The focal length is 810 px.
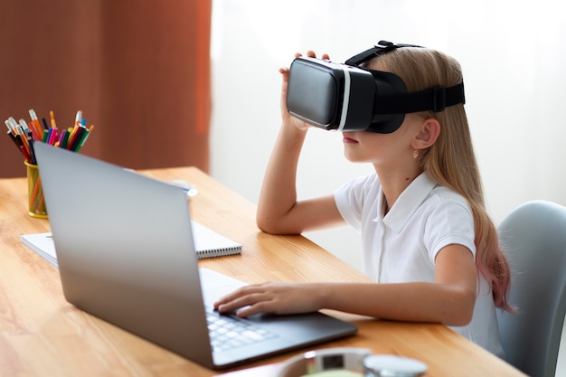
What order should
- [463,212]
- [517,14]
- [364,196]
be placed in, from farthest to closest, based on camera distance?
[517,14] > [364,196] > [463,212]

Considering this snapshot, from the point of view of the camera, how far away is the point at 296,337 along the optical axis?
1035 millimetres

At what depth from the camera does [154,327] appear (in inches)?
40.4

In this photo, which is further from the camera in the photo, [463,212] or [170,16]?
[170,16]

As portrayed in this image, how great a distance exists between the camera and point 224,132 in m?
3.21

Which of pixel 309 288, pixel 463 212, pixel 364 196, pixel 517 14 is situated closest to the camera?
pixel 309 288

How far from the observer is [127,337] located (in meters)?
1.07

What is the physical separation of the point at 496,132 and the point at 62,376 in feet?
7.35

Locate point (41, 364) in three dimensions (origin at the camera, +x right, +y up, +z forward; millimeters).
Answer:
(-294, -214, 982)

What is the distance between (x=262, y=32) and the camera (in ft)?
10.1

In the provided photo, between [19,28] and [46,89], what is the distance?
233mm

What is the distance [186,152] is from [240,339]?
2.23 m

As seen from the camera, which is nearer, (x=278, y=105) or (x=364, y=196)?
(x=364, y=196)

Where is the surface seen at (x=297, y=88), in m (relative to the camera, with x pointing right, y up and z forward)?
(0.02, 0.17, 1.34)

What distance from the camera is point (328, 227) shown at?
1.67m

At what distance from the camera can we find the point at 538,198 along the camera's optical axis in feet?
9.62

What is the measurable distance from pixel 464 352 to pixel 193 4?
2.30 metres

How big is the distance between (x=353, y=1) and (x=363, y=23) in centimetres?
9

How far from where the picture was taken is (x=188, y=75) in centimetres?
314

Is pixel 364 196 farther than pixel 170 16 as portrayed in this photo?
No

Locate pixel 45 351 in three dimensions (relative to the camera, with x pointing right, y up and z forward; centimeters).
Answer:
(-30, -21, 102)

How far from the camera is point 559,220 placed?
142 centimetres

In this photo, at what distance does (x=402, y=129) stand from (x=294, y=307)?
439 millimetres
